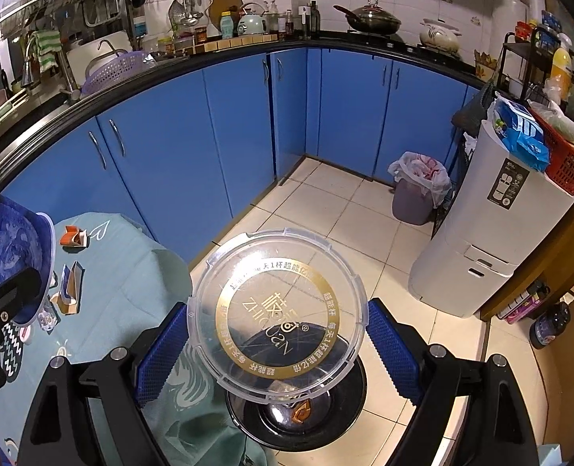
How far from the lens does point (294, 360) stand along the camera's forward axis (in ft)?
0.324

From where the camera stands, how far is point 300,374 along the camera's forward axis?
96mm

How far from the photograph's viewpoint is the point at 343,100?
1.150 meters

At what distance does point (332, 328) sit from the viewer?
105 millimetres

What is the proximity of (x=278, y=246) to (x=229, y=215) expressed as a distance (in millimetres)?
1015

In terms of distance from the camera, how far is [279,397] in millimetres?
92

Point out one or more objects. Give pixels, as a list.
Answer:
- clear round plastic lid (278, 316)

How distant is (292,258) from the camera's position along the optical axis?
4.68 inches

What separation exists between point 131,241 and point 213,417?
0.353m

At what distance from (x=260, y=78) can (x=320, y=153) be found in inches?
27.95

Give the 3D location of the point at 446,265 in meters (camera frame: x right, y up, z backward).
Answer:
(0.560, -0.111, -0.718)

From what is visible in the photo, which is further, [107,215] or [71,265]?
[107,215]

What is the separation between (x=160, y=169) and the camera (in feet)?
2.183

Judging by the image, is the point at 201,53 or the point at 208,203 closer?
the point at 201,53

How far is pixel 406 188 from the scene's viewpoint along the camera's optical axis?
105.9cm

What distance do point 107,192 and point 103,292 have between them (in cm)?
40.3

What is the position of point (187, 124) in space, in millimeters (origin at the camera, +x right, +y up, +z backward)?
(-315, 350, -682)

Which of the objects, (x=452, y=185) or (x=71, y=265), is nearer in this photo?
(x=71, y=265)
